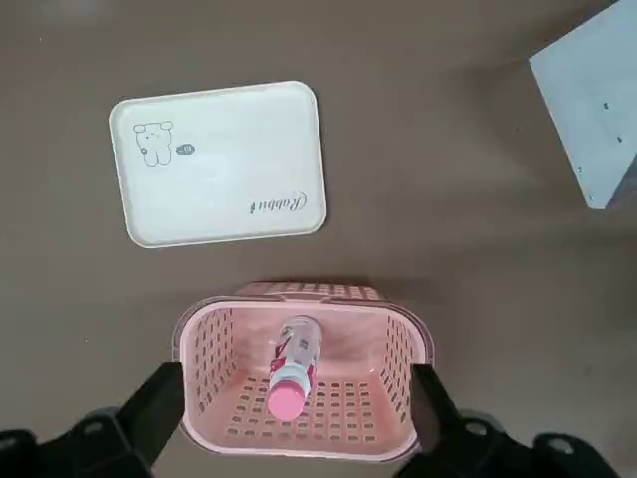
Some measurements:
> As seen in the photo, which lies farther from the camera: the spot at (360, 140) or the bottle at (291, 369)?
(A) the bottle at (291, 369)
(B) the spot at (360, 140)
B
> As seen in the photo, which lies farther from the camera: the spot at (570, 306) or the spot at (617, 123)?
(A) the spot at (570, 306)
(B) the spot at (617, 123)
A
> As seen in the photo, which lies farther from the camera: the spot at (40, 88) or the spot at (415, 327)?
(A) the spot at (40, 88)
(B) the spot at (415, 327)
A
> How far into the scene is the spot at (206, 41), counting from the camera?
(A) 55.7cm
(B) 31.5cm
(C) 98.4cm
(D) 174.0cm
A
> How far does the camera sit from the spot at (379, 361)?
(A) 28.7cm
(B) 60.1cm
B
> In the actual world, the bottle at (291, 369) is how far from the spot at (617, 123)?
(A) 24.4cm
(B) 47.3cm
B
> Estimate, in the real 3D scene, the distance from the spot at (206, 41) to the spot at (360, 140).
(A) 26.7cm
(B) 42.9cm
A
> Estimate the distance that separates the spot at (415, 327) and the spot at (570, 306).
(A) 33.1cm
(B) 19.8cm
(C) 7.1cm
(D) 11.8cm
A
